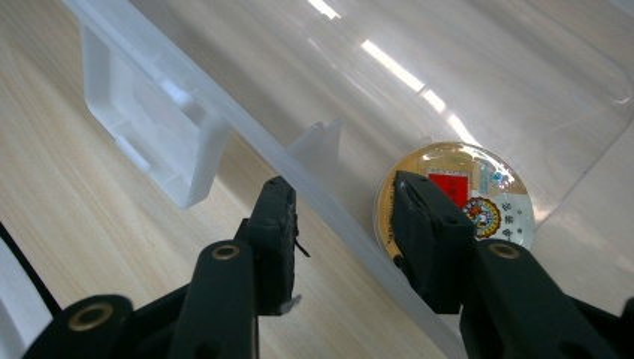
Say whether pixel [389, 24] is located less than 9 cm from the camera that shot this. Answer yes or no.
no
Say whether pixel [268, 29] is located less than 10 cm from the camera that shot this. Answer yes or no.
no
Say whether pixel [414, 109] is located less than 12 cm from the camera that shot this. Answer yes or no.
no
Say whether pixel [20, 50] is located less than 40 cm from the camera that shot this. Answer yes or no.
yes
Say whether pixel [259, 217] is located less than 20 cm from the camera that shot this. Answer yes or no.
yes
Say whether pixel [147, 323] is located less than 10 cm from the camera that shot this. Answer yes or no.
yes
